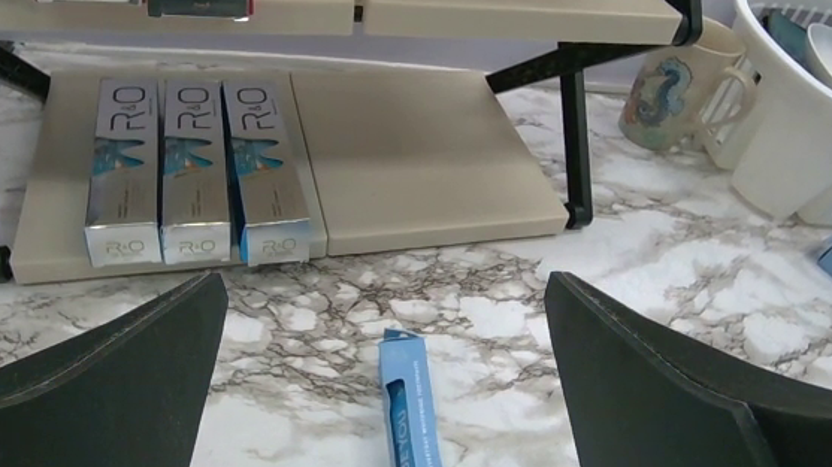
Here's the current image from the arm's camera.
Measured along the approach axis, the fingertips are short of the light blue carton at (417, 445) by 3.9 cm.
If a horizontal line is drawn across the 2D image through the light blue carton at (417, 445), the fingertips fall above it.
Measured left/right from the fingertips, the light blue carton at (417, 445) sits 1.4 cm to the right.
